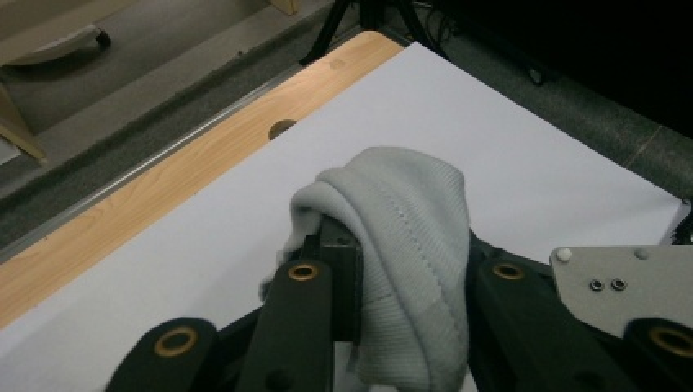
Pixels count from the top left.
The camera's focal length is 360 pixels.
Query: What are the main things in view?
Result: A grey cloth, a black gripper, a white sheet and a wooden table
Query: Estimate the distance from the camera to the pale grey garment near (404, 245). Give it in metres.
Result: 0.08m
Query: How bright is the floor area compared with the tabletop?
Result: The floor is much dimmer
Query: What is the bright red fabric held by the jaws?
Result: The fabric is pale grey, not red
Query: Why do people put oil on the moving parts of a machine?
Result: Oil reduces friction, so the parts move smoothly and wear out more slowly.
